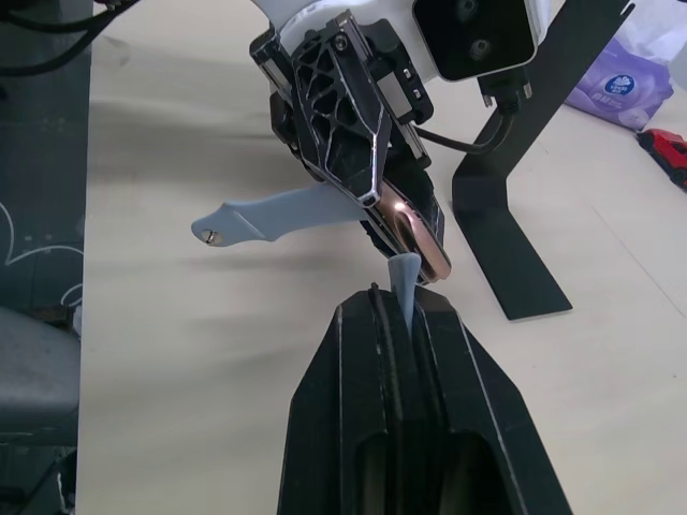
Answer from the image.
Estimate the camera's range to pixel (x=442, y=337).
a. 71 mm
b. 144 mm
a
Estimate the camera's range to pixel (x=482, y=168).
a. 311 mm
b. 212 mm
a
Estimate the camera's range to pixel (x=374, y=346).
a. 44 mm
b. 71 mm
b
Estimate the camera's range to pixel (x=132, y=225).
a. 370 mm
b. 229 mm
b
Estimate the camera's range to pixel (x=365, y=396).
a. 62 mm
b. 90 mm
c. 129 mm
a
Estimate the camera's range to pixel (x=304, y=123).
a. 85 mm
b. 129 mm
b
